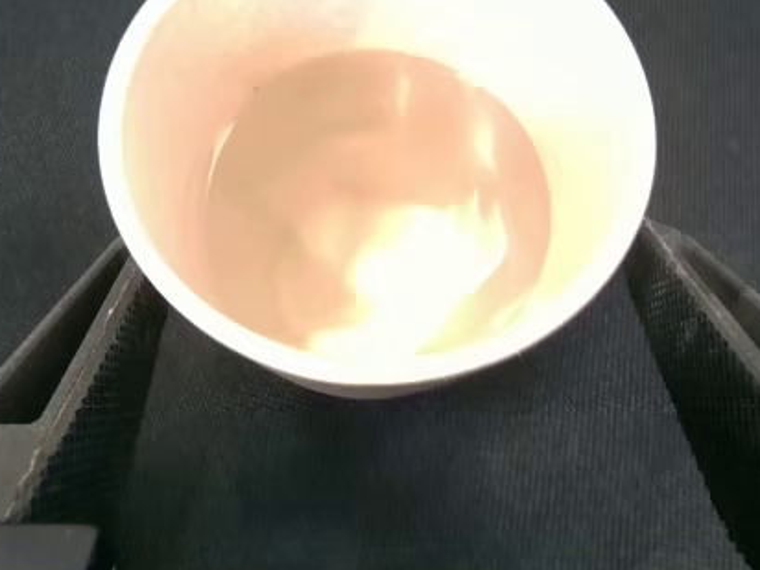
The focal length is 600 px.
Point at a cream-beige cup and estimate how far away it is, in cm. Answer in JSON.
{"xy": [476, 4], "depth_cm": 10.6}
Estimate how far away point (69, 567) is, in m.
0.061
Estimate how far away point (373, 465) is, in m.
0.157
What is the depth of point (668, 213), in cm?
17.6
